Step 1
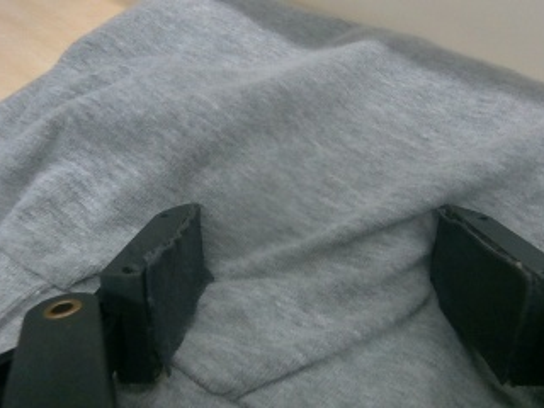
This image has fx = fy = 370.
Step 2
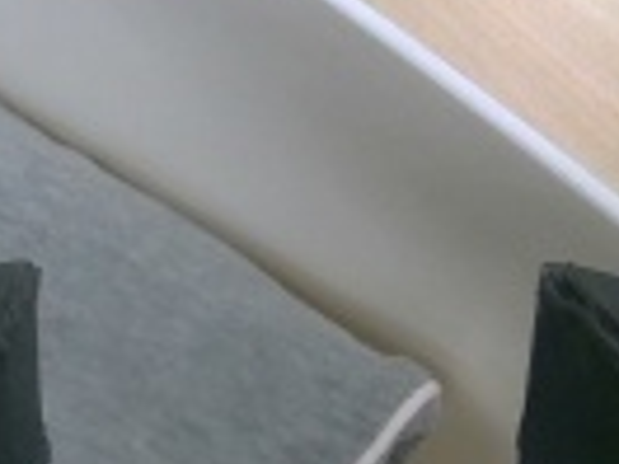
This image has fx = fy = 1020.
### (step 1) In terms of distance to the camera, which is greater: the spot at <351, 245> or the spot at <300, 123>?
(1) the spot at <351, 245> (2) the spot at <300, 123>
2

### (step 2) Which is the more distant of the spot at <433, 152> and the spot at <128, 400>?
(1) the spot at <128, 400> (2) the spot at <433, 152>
1

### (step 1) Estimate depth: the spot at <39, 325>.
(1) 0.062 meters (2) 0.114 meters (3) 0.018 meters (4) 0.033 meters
1

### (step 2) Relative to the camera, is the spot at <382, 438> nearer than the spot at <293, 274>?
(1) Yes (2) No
1

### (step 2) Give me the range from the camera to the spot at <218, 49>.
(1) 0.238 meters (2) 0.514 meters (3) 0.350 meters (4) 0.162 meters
4

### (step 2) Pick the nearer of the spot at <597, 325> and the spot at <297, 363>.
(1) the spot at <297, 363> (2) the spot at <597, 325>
2

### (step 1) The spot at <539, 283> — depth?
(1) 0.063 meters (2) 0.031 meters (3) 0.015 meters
1

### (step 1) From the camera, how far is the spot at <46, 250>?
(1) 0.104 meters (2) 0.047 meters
1

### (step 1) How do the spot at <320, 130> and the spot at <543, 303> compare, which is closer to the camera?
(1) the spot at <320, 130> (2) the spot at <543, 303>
2

